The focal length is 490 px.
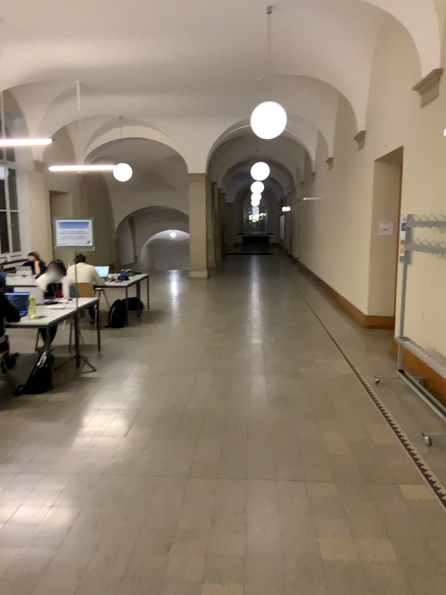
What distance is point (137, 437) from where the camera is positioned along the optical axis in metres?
3.98

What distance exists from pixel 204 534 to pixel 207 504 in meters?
0.30

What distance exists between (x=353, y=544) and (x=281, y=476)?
31.0 inches

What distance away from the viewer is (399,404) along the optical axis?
15.1 ft

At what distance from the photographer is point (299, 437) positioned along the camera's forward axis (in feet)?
13.1

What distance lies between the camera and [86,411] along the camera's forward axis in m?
4.50

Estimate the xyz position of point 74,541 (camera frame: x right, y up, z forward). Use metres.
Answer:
(-0.80, -1.36, 2.68)

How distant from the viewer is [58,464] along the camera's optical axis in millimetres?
3531

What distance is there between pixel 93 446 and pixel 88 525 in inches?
40.7

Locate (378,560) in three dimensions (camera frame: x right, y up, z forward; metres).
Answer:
(0.81, -1.39, 2.54)

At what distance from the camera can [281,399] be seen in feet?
15.6

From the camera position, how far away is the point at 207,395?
16.0 ft

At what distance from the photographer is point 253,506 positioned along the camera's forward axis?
3.02 metres

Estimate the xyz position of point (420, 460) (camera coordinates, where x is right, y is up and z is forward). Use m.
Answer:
(1.44, -1.23, 3.58)

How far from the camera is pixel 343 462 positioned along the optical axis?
3.58 metres
